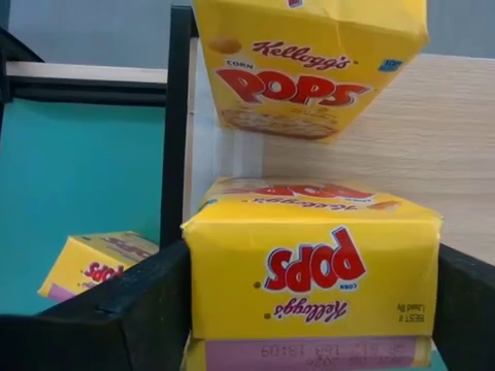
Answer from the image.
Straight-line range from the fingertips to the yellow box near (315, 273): 0.027 m.
